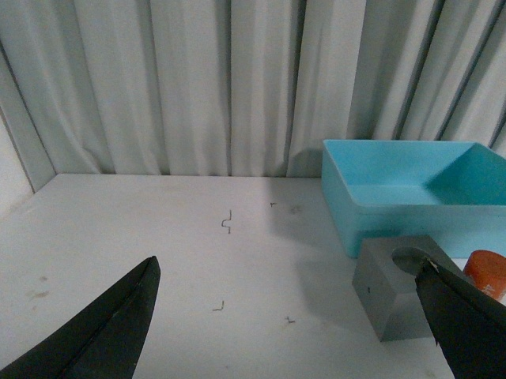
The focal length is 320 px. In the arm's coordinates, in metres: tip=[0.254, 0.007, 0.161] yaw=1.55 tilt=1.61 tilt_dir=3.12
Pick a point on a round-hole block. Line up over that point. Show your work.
Round-hole block: at (400, 297)
Spot straight below the gripper: below the image
Offset right in the image ~ 0.148 m
Offset up in the image ~ 0.152 m
Image right, in the arm's axes = (cos(yaw), sin(yaw)) = (cos(1.55), sin(1.55)) = (0.021, 1.000)
Image up, in the arm's axes = (-sin(yaw), cos(yaw)) = (-1.000, 0.021)
Move = offset right * image right + offset up * image up = 0.148 * (0.021, 1.000) + 0.152 * (-1.000, 0.021) = (-0.149, 0.151) m
Target = tip + move = (0.254, 0.007) + (-0.149, 0.151) = (0.105, 0.158) m
Distance to move = sqrt((-0.149)**2 + 0.151**2) = 0.212 m
Already lined up (within 0.02 m)? 0.212 >= 0.02, so no
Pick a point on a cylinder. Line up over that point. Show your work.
Cylinder: at (485, 273)
Spot straight below the gripper: below the image
Offset right in the image ~ 0.258 m
Offset up in the image ~ 0.186 m
Image right, in the arm's axes = (cos(yaw), sin(yaw)) = (cos(1.55), sin(1.55)) = (0.021, 1.000)
Image up, in the arm's axes = (-sin(yaw), cos(yaw)) = (-1.000, 0.021)
Move = offset right * image right + offset up * image up = 0.258 * (0.021, 1.000) + 0.186 * (-1.000, 0.021) = (-0.181, 0.262) m
Target = tip + move = (0.254, 0.007) + (-0.181, 0.262) = (0.073, 0.269) m
Distance to move = sqrt((-0.181)**2 + 0.262**2) = 0.318 m
Already lined up (within 0.02 m)? 0.318 >= 0.02, so no
